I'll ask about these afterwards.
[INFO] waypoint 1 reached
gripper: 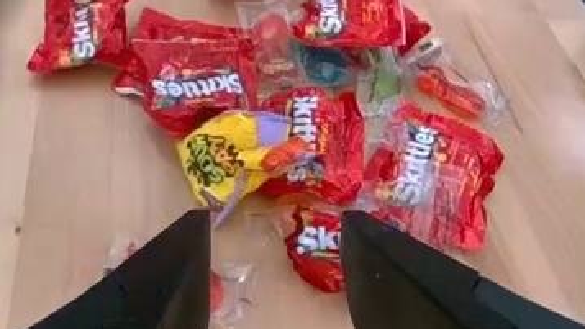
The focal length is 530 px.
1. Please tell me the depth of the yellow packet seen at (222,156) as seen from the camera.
approximately 278 mm
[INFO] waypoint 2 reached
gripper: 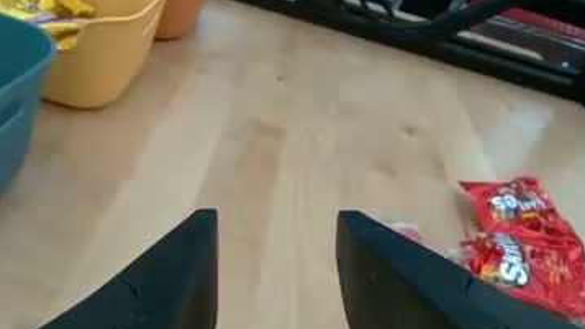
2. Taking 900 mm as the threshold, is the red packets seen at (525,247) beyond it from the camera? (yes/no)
no
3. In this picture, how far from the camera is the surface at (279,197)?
approximately 363 mm
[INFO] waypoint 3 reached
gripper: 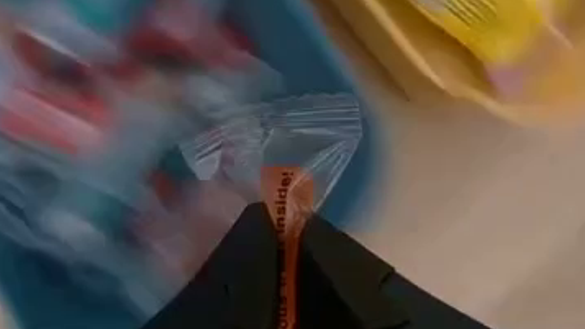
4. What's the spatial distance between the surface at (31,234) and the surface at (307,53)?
approximately 125 mm
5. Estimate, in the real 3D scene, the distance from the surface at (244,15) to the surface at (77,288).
approximately 127 mm
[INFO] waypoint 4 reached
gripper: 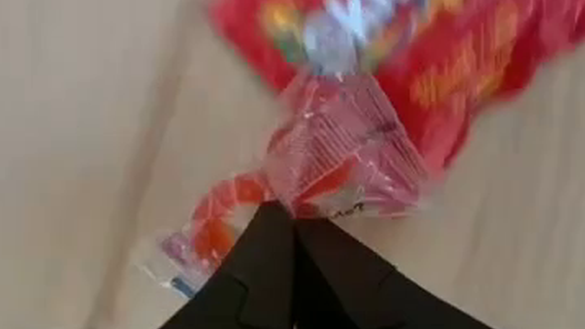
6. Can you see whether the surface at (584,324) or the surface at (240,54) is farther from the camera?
the surface at (584,324)
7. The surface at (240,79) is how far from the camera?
approximately 138 mm
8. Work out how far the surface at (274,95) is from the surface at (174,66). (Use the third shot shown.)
approximately 42 mm
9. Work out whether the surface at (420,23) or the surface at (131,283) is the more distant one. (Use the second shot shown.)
the surface at (420,23)
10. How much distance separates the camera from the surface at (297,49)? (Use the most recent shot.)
approximately 134 mm
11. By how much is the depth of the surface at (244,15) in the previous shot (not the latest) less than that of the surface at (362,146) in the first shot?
111 mm
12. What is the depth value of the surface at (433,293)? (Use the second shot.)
approximately 72 mm
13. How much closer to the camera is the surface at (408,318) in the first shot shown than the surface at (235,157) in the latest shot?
59 mm
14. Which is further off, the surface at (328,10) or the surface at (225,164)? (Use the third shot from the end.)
the surface at (328,10)
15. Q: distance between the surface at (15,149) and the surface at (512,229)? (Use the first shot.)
approximately 286 mm
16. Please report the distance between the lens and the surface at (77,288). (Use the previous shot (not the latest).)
approximately 208 mm
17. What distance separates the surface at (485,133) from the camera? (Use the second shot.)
approximately 554 mm
